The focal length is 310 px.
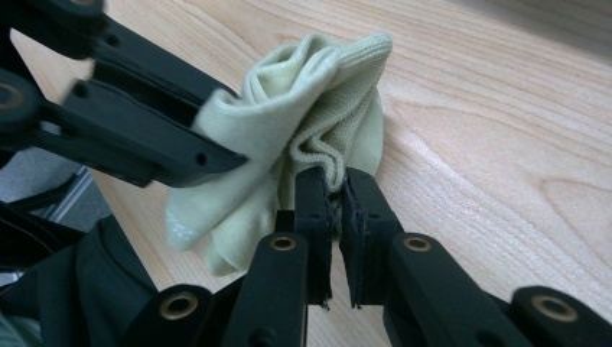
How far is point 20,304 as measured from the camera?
0.236 metres

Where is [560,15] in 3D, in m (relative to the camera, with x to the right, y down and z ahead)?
(0.091, -0.056, 0.111)

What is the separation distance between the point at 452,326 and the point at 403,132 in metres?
0.088

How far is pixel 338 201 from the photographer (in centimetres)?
8.6

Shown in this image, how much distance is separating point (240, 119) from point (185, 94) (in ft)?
0.066

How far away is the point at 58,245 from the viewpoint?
0.316 meters

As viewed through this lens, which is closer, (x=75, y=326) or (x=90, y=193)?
(x=75, y=326)

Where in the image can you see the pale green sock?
(311, 109)

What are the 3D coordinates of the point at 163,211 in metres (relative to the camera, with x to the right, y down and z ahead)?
(-0.069, 0.019, 0.153)

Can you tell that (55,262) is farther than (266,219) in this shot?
Yes

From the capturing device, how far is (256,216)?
8.7cm

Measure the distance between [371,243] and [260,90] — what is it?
4.5 centimetres

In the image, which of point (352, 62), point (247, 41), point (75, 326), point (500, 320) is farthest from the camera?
point (75, 326)

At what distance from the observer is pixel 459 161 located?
0.359ft

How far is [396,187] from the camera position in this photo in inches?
4.53

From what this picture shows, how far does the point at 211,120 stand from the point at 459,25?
4.27 inches

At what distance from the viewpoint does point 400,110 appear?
0.404 feet

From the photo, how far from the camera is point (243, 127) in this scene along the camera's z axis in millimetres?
70
